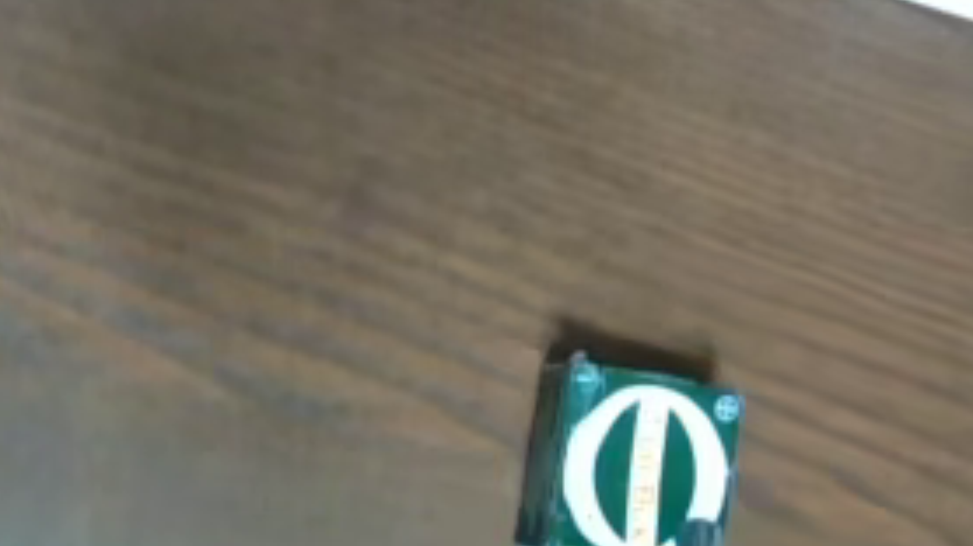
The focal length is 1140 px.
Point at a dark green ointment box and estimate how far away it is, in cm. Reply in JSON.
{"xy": [635, 432], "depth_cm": 36.0}
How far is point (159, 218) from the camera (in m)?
0.345
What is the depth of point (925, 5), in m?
0.425
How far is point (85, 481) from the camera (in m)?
0.336
